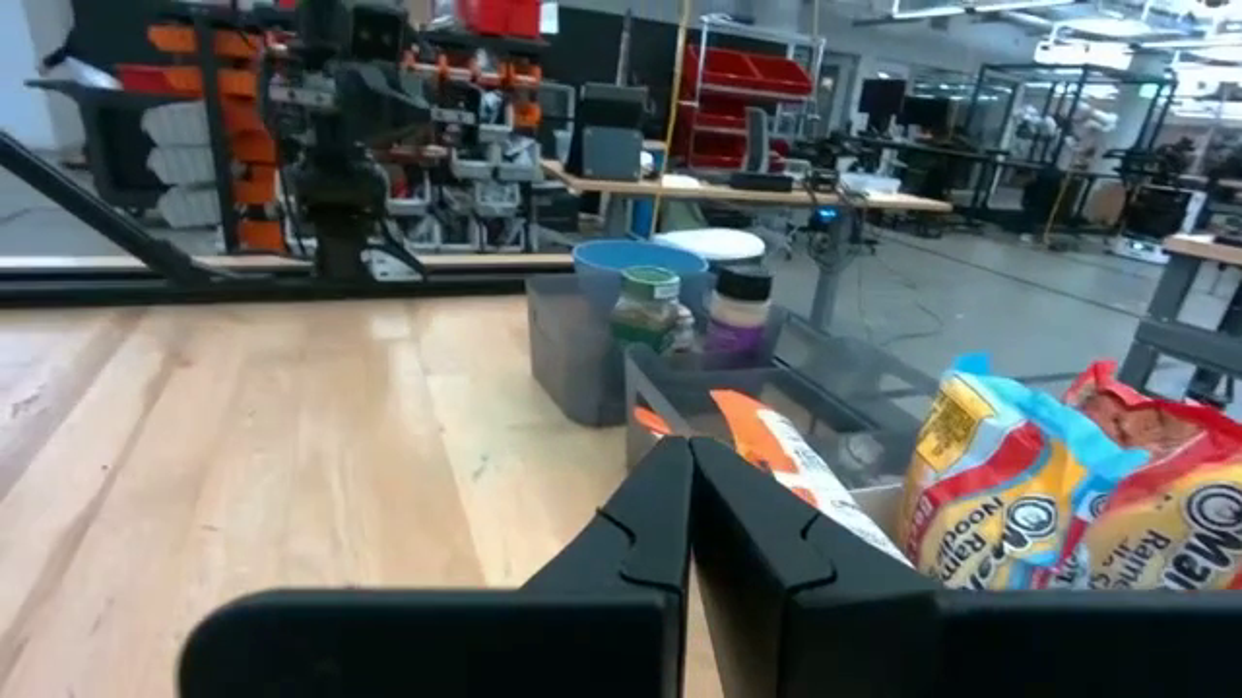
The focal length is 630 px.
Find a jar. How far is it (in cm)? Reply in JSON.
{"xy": [645, 311], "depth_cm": 46.6}
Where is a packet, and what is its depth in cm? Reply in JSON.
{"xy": [1015, 462], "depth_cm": 24.9}
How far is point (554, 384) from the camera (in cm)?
50.1
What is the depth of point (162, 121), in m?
2.258
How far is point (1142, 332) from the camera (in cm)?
216.9
